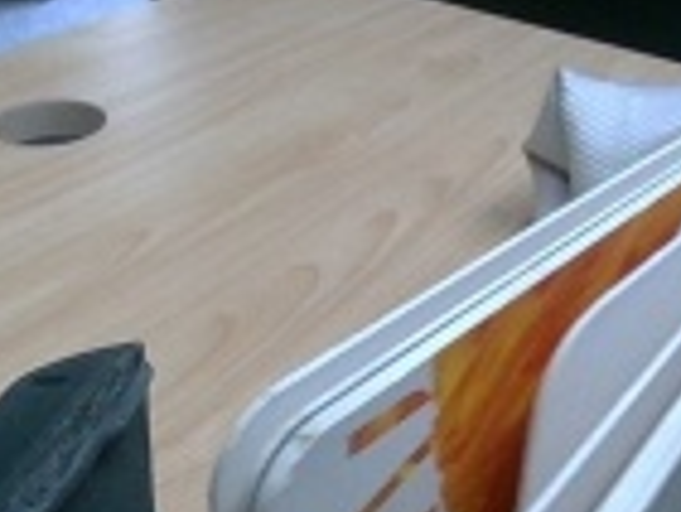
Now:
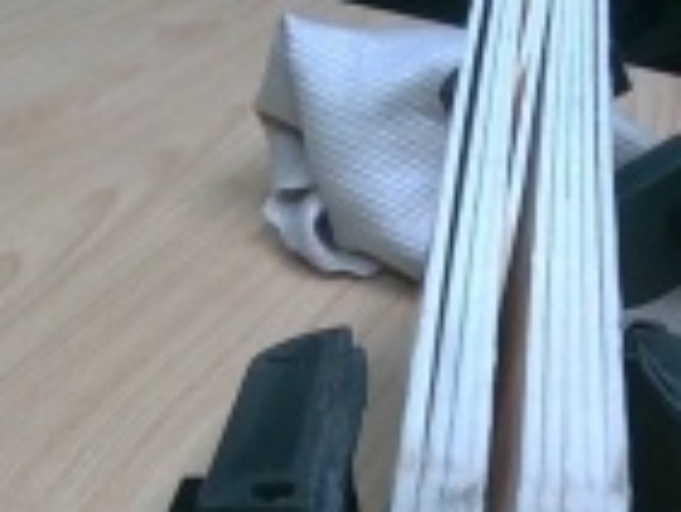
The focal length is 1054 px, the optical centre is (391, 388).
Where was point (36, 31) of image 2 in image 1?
[318, 62]
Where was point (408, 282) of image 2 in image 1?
hidden
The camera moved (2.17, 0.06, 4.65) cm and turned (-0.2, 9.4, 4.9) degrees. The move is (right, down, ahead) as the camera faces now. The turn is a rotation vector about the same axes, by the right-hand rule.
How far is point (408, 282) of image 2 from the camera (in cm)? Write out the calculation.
Match in image 1: hidden, so can't triangulate
Estimated depth ≈ 31.4 cm
